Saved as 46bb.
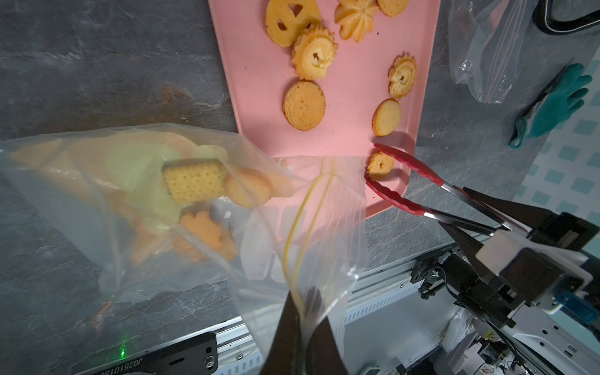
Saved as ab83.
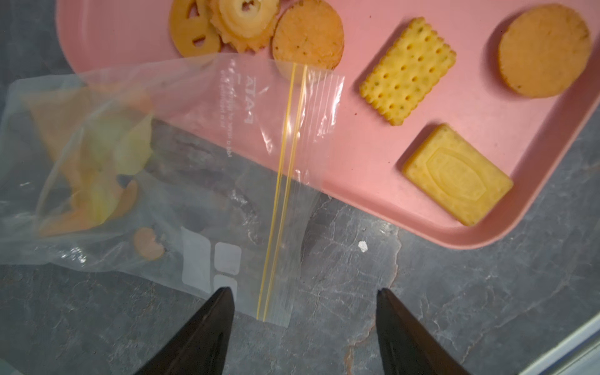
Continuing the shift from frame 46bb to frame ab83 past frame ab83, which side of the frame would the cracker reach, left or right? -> Right
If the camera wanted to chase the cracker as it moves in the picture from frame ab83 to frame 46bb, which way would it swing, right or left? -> Left
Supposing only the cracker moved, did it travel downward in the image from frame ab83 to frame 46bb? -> Yes
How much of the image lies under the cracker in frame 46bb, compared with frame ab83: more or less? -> Less
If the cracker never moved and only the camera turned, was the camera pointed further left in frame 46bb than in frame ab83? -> No
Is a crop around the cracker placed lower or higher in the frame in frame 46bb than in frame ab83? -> Lower
